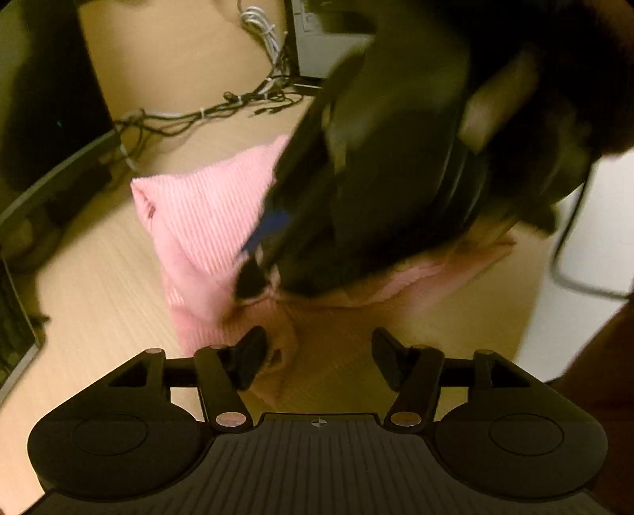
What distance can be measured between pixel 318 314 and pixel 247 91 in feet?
1.680

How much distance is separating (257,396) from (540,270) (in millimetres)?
274

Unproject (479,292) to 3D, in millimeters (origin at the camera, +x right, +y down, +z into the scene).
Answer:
(136, 26, 224)

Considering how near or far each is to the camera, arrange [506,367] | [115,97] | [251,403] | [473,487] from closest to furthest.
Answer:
[473,487] < [506,367] < [251,403] < [115,97]

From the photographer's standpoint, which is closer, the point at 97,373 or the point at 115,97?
the point at 97,373

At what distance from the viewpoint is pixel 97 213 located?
1.196 ft

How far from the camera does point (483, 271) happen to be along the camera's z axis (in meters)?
0.237

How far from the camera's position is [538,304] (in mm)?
207

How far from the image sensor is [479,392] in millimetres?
65

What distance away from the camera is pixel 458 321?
0.209m

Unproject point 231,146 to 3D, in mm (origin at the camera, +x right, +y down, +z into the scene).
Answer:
(-142, -186, 441)

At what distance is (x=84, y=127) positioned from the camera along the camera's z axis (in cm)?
21.1

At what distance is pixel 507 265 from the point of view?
9.43 inches

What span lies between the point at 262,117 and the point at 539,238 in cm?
49.6

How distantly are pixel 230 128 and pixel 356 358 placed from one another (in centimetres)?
46.8

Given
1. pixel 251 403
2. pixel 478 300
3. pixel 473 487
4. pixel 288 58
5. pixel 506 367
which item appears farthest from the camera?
pixel 288 58

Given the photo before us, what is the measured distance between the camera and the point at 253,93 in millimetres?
523

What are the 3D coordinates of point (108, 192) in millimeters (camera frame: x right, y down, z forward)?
(-354, -116, 397)

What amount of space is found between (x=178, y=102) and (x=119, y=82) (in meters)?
0.124

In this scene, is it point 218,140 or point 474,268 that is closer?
point 474,268

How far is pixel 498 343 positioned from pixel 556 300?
0.088m

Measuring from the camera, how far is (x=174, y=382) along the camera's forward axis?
88mm

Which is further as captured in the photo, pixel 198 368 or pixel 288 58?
pixel 288 58
